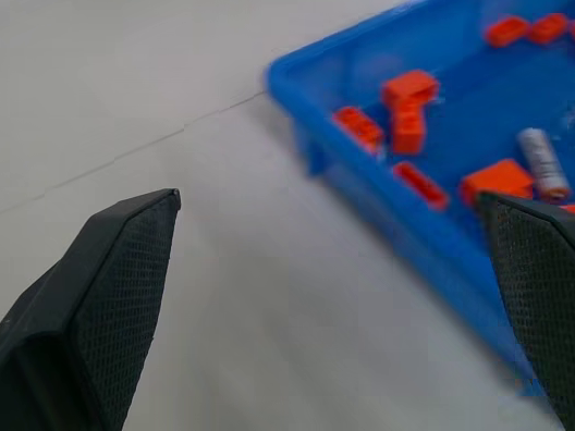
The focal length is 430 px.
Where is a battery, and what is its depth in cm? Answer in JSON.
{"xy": [551, 181], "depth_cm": 22.8}
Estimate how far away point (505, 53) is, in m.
0.315
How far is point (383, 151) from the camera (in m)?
0.259
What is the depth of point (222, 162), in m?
0.266
